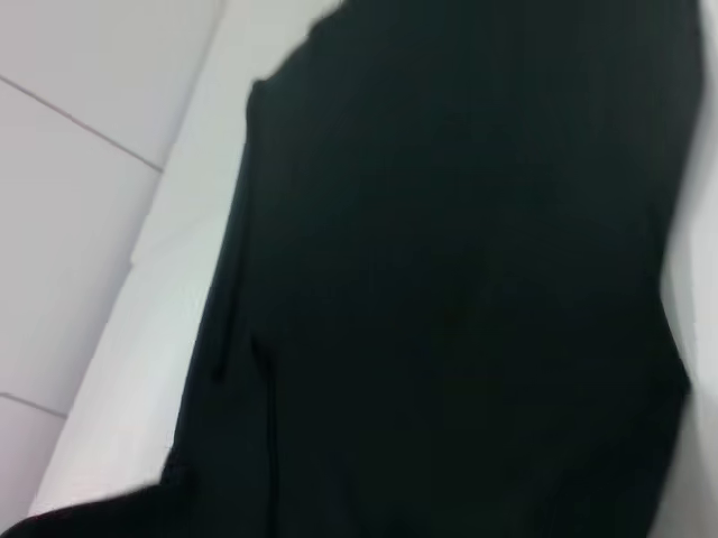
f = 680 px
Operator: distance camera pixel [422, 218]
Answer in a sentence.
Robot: In camera coordinates, pixel [422, 218] has a depth of 43.5 cm.
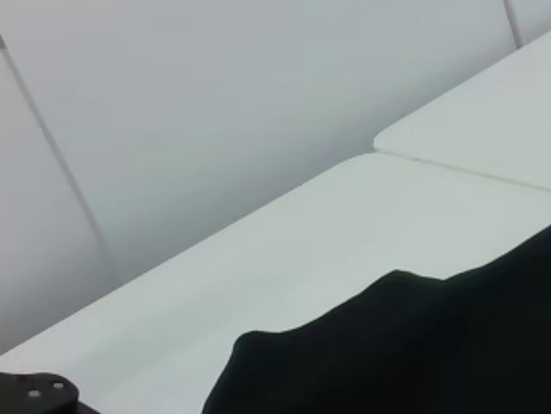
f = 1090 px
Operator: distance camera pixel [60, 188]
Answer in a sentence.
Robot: In camera coordinates, pixel [60, 188] has a depth of 83.1 cm.
